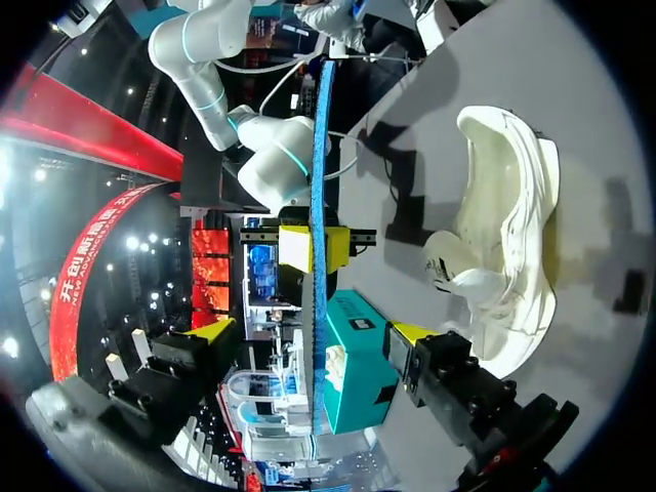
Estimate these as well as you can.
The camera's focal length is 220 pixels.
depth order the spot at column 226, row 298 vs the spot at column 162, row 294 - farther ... the spot at column 226, row 298
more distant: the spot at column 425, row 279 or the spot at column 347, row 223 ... the spot at column 347, row 223
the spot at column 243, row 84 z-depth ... 2.2 m
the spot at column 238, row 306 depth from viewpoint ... 5.8 m
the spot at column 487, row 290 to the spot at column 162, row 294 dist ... 6.5 m
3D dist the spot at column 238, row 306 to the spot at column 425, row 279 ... 6.3 m
